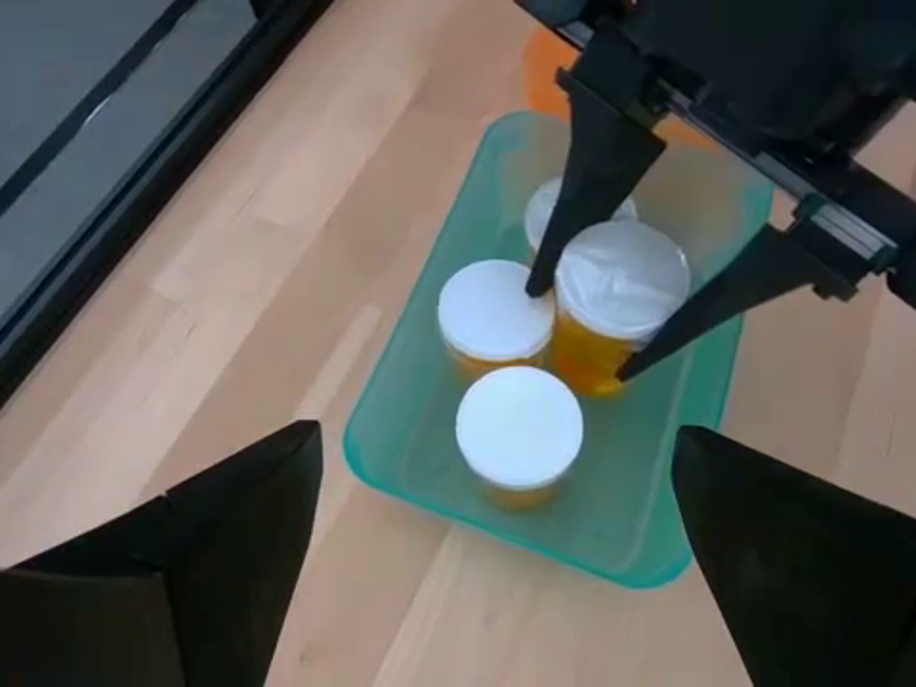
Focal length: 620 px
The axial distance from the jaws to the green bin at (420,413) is 6.8 inches.
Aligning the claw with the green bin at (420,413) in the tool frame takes 0.8 inches to the left and 3.0 inches down.
